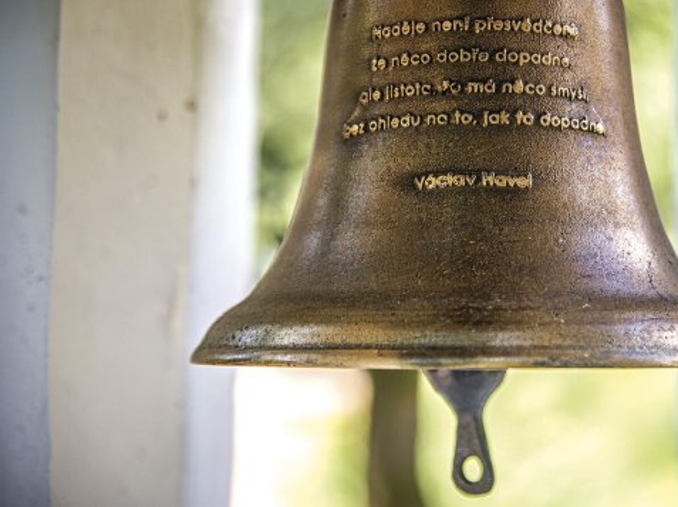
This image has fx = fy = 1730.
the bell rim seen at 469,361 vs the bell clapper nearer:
The bell rim.
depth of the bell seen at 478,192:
70.5 centimetres.
